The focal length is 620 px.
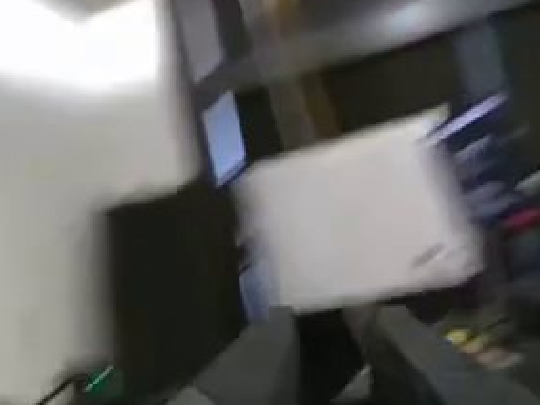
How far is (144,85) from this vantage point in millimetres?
2345

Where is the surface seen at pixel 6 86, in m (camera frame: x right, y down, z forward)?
(-0.858, -0.375, 2.037)

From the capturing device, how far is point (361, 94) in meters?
2.400

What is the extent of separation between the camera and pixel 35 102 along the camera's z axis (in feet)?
6.951

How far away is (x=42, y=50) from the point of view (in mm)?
2192

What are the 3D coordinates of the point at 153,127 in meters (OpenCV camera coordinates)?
(-0.433, -0.279, 2.329)

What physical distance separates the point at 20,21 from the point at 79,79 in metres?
0.281

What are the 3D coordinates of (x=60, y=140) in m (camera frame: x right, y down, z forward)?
(-0.730, -0.215, 2.173)

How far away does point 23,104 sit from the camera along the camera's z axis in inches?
81.91

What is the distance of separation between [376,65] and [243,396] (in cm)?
241.2

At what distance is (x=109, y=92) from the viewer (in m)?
2.330

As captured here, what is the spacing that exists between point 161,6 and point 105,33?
0.234 meters

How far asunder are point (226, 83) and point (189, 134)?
27.5 cm

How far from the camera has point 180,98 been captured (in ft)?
7.716

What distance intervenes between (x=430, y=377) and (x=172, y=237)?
1.882m

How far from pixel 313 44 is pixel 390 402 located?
7.903ft

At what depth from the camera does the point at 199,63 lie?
2419mm

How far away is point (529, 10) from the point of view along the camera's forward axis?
2.221 metres
